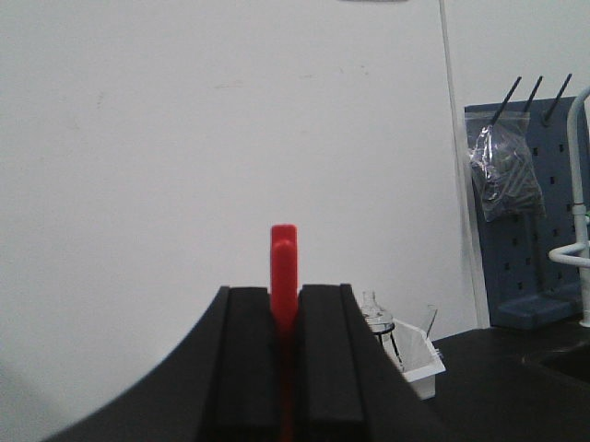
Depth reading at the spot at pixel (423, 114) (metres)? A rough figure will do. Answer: Its depth is about 1.10m.
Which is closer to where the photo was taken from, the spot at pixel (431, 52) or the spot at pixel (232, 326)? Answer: The closer one is the spot at pixel (232, 326).
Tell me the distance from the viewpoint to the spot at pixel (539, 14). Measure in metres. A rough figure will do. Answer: Around 1.22m.
